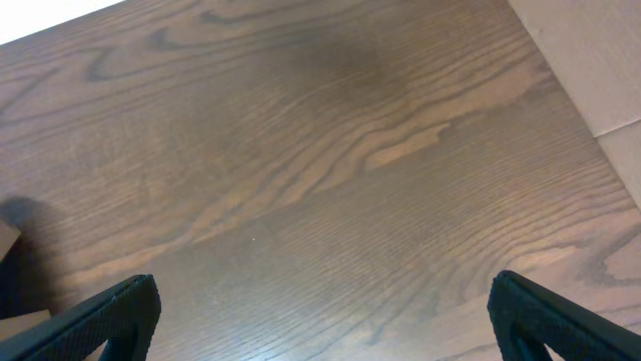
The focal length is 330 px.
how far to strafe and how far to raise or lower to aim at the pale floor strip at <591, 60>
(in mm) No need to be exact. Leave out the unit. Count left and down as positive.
(-309, -41)
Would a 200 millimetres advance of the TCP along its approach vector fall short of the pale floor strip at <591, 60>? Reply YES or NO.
YES
